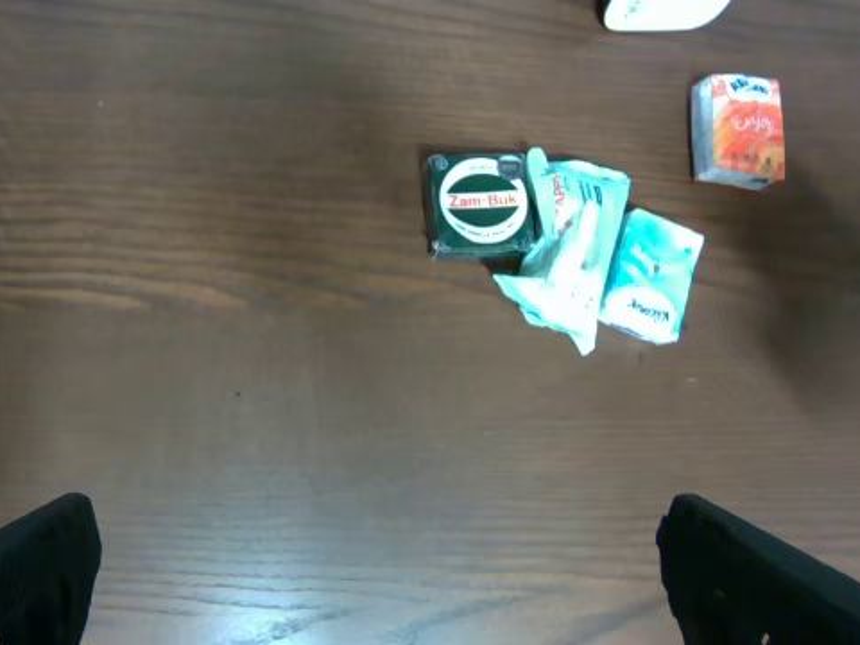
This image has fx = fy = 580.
**Question:** What width must the gripper clear to close on the dark green Zam-Buk tin? (in cm) Roughly is fine.
**Answer:** about 6 cm

**Question:** What is the length of the teal packet @ [658, 257] at its widest or tallest, whichever is longer? (in cm) Roughly is fine.
**Answer:** about 8 cm

